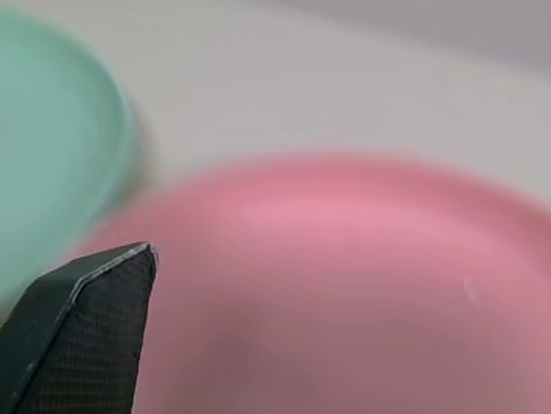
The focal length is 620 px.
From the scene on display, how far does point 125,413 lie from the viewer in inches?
3.38

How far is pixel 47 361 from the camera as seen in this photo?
66 mm

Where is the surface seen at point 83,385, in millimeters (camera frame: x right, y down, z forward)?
(-22, 21, 73)

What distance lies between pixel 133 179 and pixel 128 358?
148 mm

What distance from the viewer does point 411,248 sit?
0.212 m

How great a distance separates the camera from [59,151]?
0.226 m

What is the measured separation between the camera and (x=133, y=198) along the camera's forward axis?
220 millimetres

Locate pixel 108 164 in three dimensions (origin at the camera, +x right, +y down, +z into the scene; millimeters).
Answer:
(-55, -14, 208)

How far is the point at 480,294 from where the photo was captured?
0.198m

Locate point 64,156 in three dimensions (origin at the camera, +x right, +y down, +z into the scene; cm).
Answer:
(-7.5, -1.8, 22.3)

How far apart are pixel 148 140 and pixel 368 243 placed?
0.328 ft

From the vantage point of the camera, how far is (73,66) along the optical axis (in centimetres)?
25.2

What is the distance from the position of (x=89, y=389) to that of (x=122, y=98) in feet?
0.572

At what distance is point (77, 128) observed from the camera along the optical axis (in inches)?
9.11

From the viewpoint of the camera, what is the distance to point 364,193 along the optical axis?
0.221 meters
